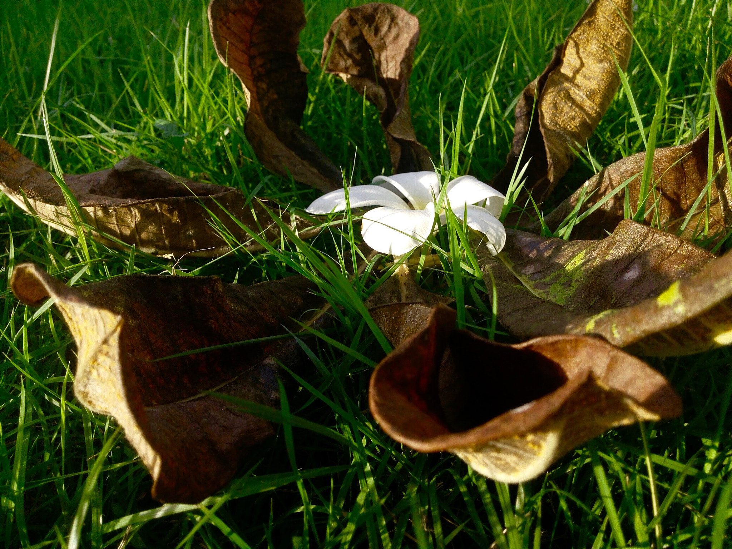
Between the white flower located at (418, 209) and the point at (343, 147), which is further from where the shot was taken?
the point at (343, 147)
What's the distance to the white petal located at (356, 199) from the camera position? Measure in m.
0.324 m
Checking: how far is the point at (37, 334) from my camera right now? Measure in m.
0.336 m
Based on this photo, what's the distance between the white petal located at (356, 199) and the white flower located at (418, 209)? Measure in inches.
1.1 in
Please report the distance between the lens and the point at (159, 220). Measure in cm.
32.7 cm
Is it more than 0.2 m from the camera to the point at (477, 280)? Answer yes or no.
yes
